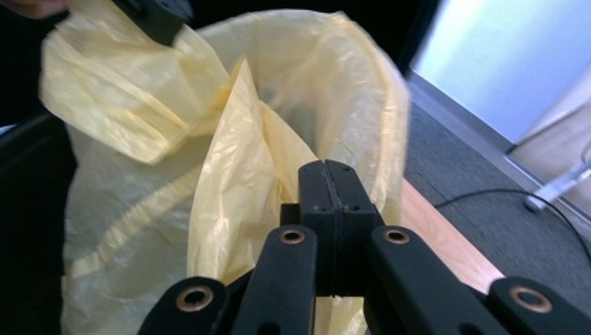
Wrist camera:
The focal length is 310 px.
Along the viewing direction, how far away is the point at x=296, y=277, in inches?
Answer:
2.4 in
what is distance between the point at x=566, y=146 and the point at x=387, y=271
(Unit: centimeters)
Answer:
213.4 cm
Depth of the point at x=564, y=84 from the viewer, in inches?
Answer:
52.7 in
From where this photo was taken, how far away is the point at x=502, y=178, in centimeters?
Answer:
150.0 cm
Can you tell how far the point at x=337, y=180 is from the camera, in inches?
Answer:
4.1 in
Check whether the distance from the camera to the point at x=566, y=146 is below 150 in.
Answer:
yes
